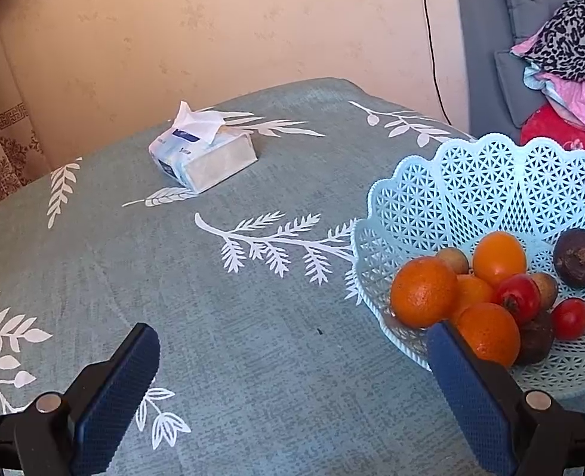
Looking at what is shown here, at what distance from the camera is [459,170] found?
0.877 feet

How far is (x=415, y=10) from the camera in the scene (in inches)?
46.40

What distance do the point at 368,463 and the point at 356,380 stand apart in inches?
2.06

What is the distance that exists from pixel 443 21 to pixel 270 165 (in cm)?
131.3

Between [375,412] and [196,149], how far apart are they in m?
0.325

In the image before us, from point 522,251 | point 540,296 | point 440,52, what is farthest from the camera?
point 440,52

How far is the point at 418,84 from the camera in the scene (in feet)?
4.418

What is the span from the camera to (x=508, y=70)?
115.9 centimetres

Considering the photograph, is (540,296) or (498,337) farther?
(540,296)

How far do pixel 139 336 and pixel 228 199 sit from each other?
0.292 m

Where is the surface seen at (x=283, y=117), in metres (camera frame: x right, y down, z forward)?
(-0.013, -0.180, 0.533)

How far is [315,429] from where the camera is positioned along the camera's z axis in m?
0.179

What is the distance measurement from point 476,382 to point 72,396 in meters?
0.098

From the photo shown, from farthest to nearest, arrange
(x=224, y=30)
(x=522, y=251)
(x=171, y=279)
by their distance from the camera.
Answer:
1. (x=224, y=30)
2. (x=171, y=279)
3. (x=522, y=251)

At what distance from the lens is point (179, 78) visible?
1.060 m

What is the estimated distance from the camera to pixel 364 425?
0.578 ft

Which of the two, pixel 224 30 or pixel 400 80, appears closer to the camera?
pixel 224 30

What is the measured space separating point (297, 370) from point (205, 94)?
109.2 centimetres

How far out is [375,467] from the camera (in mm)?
155

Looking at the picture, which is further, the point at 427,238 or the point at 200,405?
the point at 427,238

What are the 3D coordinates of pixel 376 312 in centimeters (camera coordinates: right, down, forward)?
(4.3, 3.9, 18.5)

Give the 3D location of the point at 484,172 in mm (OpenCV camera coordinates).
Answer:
(154, -52, 263)

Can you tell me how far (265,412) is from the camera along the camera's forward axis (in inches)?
7.67
